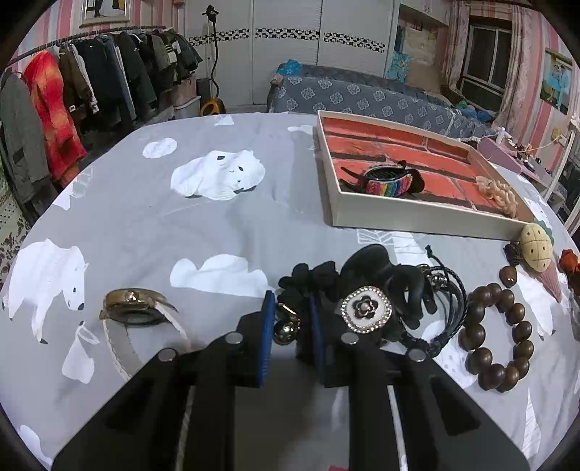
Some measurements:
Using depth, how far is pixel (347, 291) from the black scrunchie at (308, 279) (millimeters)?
My estimate is 24 mm.
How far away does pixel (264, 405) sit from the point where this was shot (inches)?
3.6 in from the camera.
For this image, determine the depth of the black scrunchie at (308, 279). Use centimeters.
I'd say 12.0 cm.
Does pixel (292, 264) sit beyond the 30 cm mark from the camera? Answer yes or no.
no
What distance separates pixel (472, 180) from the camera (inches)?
Around 10.7 in.
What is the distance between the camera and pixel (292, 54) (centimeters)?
Close to 231.6 cm.
